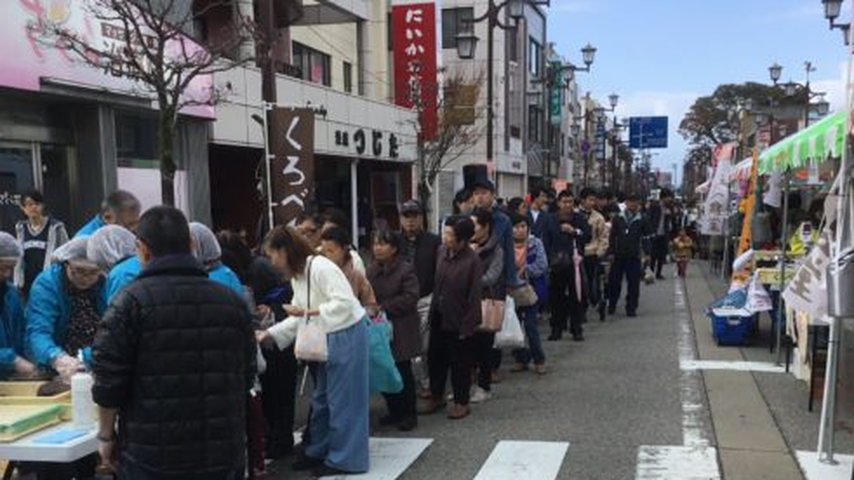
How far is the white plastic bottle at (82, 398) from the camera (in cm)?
420.7
